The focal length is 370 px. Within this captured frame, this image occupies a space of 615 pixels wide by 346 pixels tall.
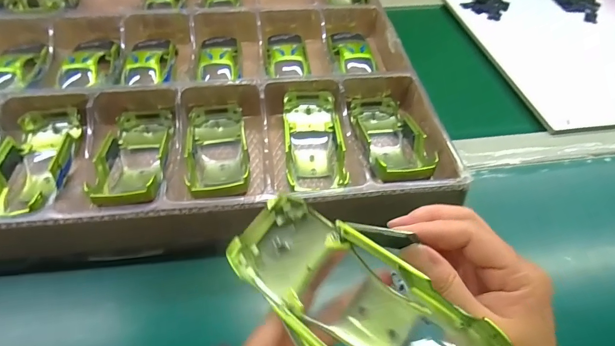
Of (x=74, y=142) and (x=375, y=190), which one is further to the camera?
(x=74, y=142)

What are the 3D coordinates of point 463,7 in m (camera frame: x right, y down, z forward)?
(0.242, -0.255, 0.569)

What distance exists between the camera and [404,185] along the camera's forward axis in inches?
11.57

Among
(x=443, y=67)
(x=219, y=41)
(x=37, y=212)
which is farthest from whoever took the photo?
(x=443, y=67)

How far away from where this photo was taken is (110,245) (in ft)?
0.933

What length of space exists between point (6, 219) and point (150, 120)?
159 mm

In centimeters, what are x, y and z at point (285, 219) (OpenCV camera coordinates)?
(-1.3, 2.7, 21.4)

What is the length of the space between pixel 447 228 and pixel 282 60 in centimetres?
30.2

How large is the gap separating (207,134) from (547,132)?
36.9cm

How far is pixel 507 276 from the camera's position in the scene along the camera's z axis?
0.175 meters

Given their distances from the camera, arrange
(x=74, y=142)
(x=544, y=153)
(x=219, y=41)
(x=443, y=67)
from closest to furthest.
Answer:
(x=74, y=142) < (x=544, y=153) < (x=219, y=41) < (x=443, y=67)

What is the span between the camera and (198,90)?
1.206 feet

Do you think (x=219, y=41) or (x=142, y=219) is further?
(x=219, y=41)

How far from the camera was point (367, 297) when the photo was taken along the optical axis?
0.194 meters

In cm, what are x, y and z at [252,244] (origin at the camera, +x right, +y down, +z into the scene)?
(-3.1, 4.0, 20.7)

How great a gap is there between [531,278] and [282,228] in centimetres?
12.8

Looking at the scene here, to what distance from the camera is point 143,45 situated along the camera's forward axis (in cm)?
44.7

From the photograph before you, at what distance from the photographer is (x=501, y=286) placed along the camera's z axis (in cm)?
17.7

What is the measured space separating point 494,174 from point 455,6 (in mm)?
334

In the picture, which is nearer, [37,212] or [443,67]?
[37,212]

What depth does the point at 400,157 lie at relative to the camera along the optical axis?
14.17 inches

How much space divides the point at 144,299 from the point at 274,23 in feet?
1.249

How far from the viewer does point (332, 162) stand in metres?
0.352
